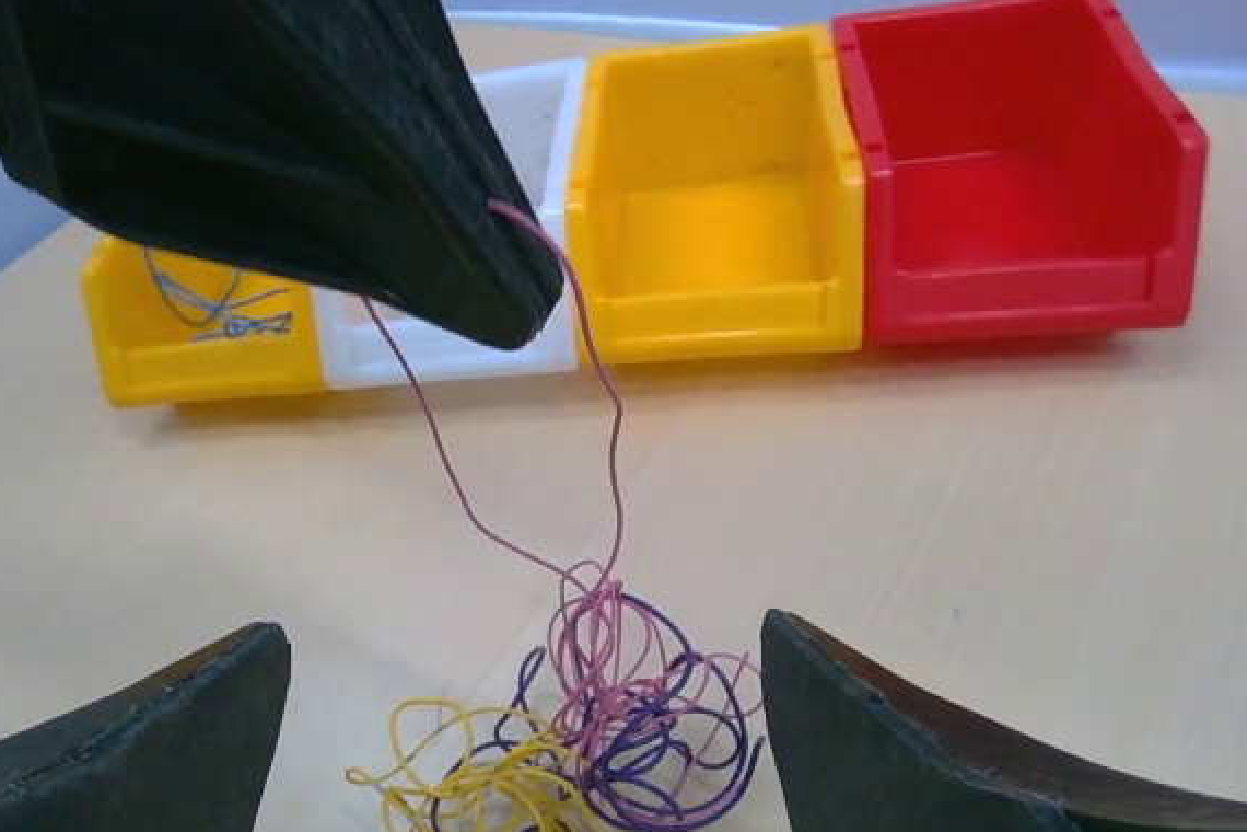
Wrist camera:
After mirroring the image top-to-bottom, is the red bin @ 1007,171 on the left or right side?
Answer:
right
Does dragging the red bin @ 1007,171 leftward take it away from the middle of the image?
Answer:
no
